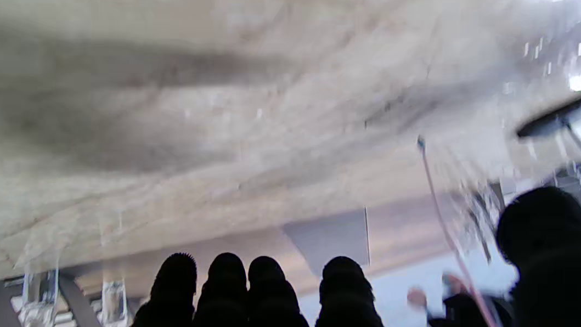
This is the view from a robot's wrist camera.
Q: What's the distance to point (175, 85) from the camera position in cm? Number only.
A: 16.4
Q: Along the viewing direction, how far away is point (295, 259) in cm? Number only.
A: 56.0
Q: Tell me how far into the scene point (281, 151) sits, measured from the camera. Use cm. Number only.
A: 27.7
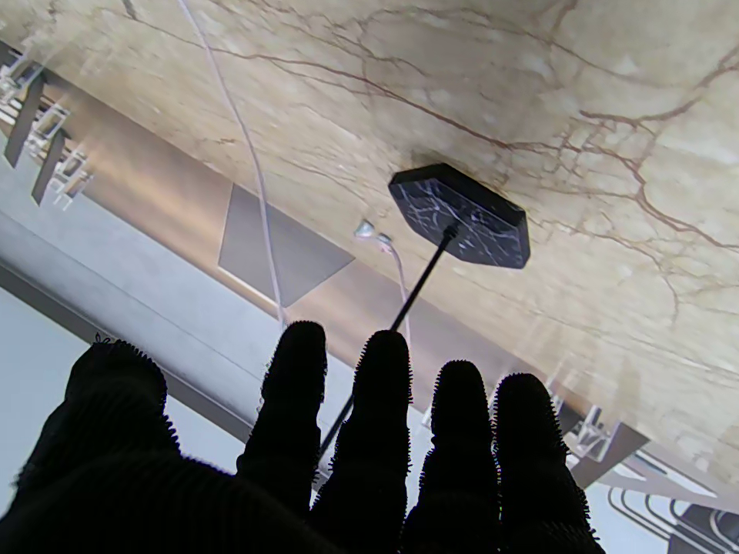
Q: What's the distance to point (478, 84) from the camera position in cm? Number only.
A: 16.8
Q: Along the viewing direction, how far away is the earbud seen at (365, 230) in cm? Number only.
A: 40.5
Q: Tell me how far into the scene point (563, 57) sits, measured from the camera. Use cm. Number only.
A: 13.8
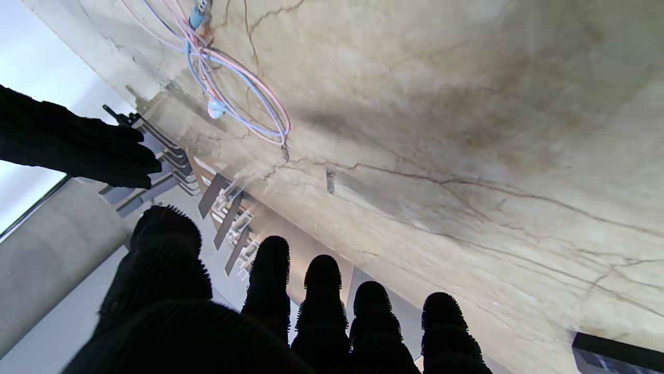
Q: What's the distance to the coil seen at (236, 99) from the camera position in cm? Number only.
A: 24.7
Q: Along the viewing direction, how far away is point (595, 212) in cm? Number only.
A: 10.5
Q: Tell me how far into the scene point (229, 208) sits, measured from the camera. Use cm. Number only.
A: 75.0
